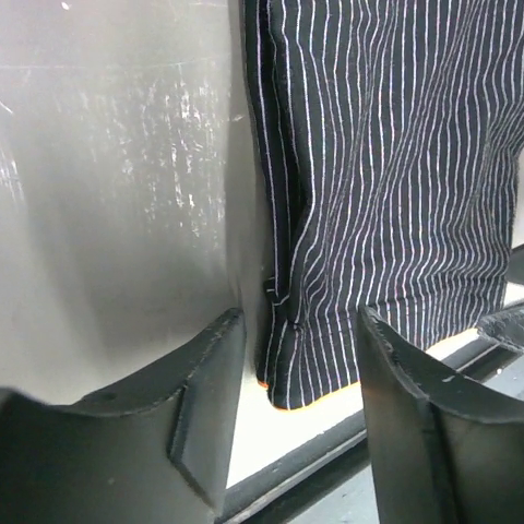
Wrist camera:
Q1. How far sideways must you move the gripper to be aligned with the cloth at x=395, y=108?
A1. 3.6 centimeters right.

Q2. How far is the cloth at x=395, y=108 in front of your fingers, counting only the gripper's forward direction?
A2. About 6.6 centimeters.

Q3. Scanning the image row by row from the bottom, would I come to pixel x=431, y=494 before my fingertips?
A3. Yes.

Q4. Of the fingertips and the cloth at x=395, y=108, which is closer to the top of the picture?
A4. The cloth at x=395, y=108.

